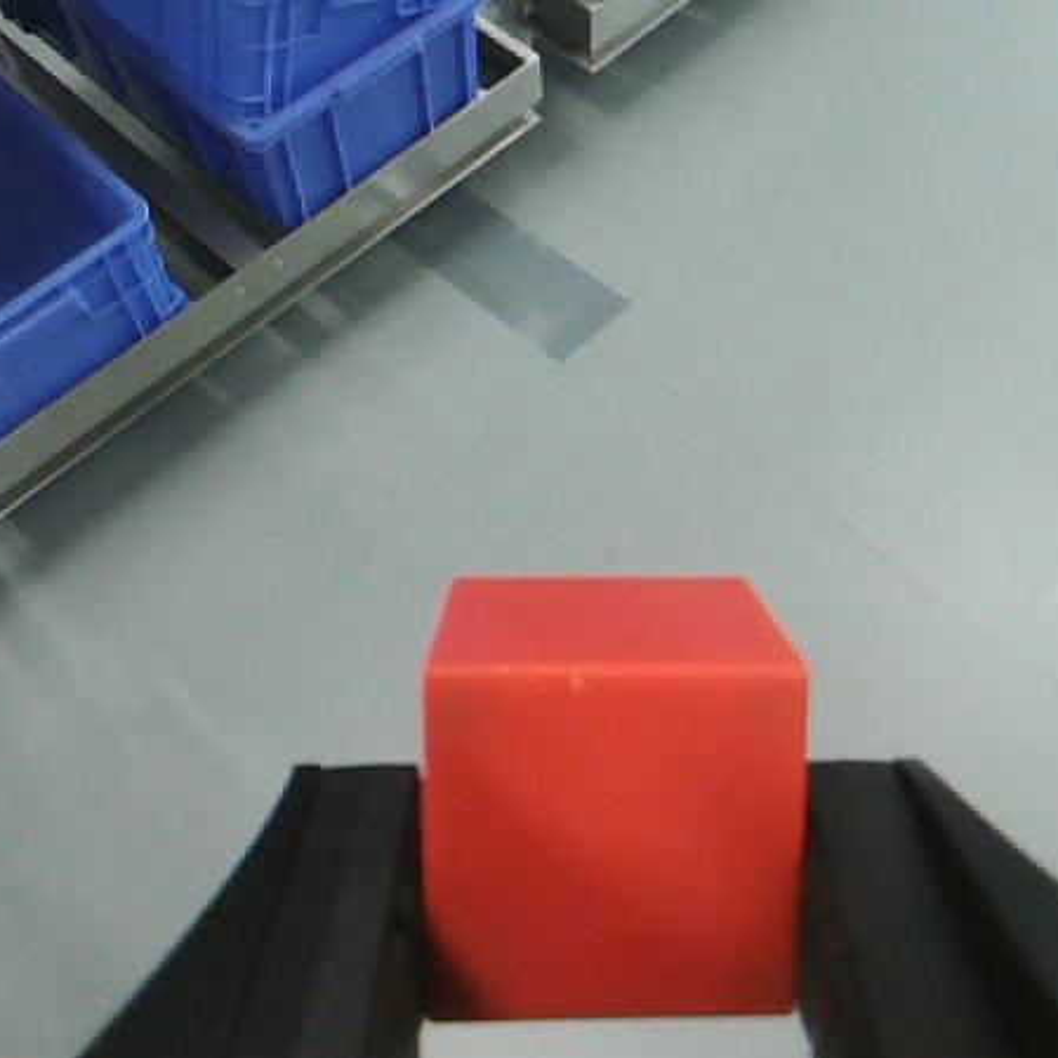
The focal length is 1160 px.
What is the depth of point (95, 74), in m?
1.462
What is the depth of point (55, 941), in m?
1.131
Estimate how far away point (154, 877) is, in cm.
115.7
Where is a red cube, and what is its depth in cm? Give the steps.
Pixel: (616, 795)
Edges: (422, 798), (804, 798)
Span in the image = 804 - 422 = 382 px
Actual span ≈ 3.8 cm
Depth = focal length * actual span / span in the image = 1160 * 3.8 / 382 = 11.5 cm
